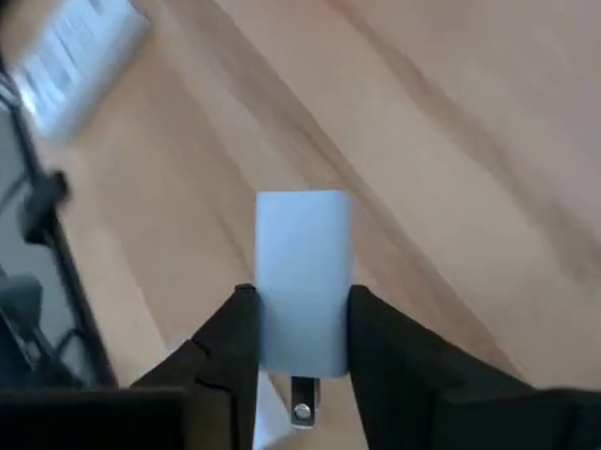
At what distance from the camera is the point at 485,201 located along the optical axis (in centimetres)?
17.2

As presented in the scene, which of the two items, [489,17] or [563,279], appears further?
[489,17]

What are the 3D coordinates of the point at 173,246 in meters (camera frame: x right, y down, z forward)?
(-0.073, 0.012, 0.241)

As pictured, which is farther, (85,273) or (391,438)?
(85,273)

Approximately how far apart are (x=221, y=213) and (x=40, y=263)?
6.65 inches

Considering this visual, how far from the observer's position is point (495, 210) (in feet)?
0.559

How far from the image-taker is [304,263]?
0.103 m

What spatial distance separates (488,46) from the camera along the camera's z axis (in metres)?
0.182

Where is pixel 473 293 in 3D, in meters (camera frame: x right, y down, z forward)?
(0.065, 0.026, 0.169)

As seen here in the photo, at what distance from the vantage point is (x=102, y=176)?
0.281 metres

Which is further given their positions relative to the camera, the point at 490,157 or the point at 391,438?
the point at 490,157

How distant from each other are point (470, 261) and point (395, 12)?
0.389ft

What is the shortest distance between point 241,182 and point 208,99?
60 millimetres

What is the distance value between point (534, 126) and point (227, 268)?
0.485 feet

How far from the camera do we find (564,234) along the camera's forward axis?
0.159 m

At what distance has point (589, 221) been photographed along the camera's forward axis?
6.17 inches

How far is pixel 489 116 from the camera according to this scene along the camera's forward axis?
177 mm

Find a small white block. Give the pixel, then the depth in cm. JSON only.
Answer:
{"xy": [301, 277], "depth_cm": 10.2}
